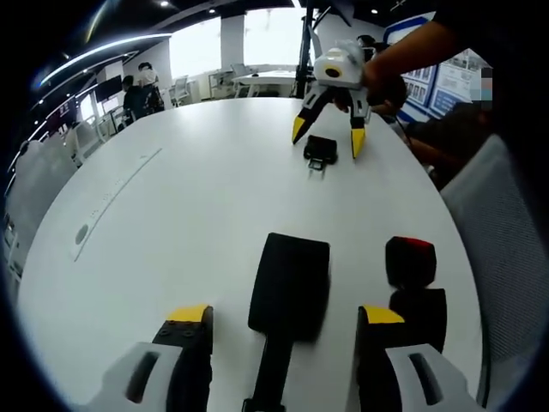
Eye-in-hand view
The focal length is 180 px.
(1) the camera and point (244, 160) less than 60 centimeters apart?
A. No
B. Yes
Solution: B
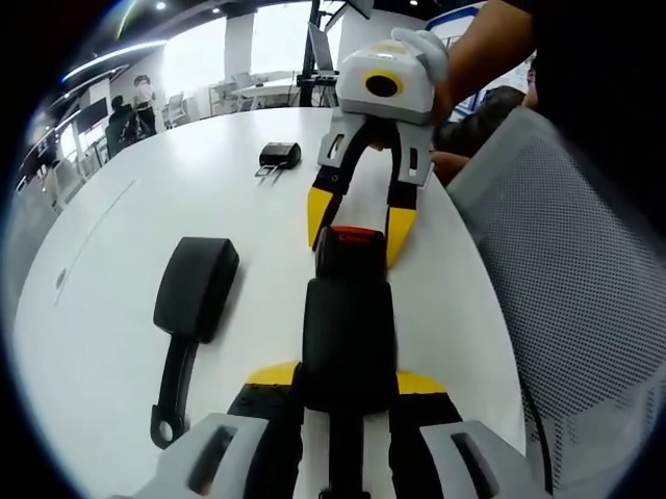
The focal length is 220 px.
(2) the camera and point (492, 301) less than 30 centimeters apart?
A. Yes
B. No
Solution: A
